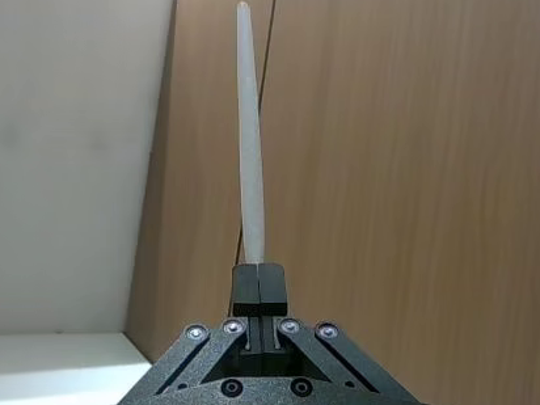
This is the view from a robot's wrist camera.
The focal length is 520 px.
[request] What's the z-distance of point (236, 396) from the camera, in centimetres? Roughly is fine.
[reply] 12
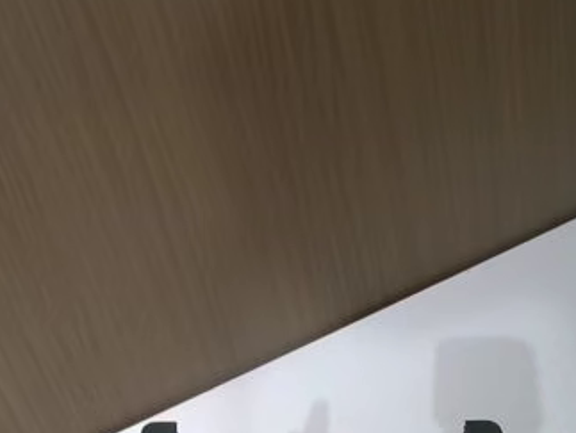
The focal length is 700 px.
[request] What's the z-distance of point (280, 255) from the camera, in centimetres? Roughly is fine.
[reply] 40
